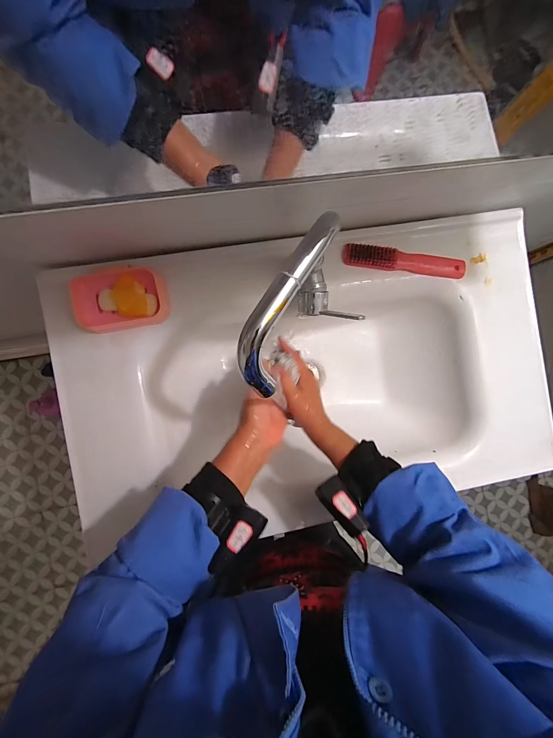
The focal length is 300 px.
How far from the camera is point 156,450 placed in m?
0.494

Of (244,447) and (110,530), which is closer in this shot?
(244,447)

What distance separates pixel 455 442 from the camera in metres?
0.537

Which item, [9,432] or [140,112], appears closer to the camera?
[140,112]

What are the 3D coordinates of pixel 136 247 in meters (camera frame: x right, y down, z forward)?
(-0.223, -0.195, 0.484)

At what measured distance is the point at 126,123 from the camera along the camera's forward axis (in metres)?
0.353

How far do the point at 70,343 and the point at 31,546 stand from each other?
115.8 centimetres

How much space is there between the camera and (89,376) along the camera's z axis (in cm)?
46.3

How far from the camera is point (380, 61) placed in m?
1.071

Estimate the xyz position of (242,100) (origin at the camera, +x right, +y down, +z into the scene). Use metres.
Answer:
(-0.055, -0.449, 0.496)

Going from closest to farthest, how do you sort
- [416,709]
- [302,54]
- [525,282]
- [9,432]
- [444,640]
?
[416,709], [444,640], [302,54], [525,282], [9,432]

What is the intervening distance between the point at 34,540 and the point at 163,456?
3.600 ft

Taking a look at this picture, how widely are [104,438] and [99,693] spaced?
329 millimetres

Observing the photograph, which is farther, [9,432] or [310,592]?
[9,432]

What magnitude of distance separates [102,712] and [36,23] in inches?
22.13

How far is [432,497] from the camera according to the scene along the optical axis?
320 millimetres

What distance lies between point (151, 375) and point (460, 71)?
5.923 feet

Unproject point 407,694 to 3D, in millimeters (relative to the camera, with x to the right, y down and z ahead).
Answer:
(84, 208, 190)

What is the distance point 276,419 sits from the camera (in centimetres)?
41.0

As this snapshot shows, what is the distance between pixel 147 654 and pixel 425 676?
0.655 feet

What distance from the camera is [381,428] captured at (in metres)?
0.610

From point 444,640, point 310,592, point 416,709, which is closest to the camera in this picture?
point 416,709

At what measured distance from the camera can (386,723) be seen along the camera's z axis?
162 millimetres
